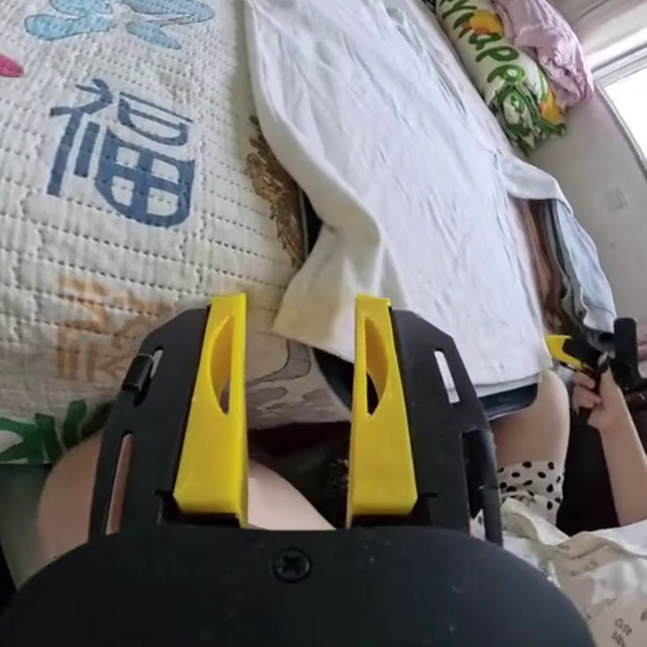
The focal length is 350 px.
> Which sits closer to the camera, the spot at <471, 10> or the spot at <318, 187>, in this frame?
the spot at <318, 187>
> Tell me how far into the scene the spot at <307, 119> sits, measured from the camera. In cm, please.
37.9 cm
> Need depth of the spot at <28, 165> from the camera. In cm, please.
16.5 cm
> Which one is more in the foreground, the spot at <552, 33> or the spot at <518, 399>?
the spot at <518, 399>
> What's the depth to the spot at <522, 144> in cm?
224.4 cm
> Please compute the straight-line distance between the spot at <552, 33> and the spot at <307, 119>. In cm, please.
246.5 cm
